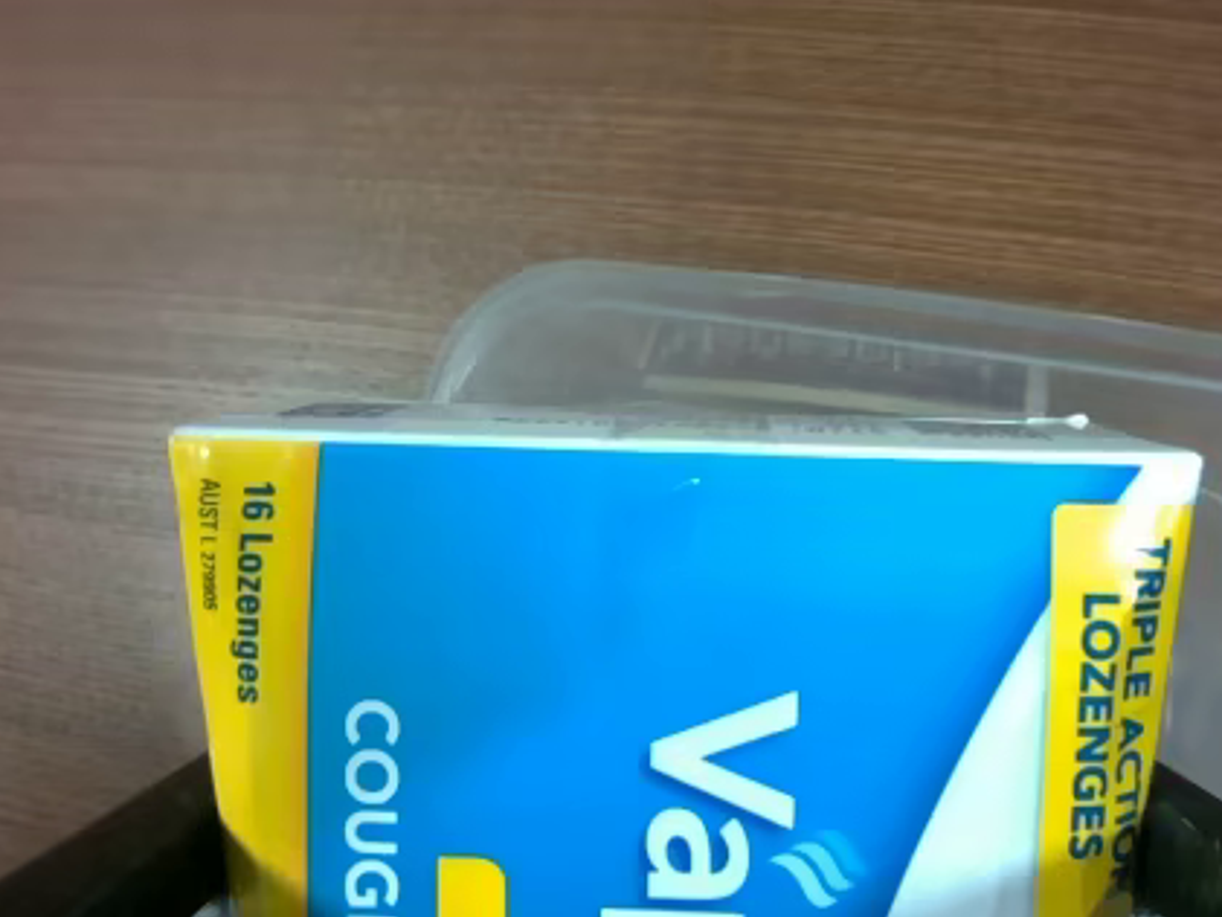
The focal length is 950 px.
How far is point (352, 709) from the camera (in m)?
0.073
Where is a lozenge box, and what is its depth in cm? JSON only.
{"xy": [671, 683], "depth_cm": 7.3}
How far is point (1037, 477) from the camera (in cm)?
7.2
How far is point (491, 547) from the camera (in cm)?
7.3
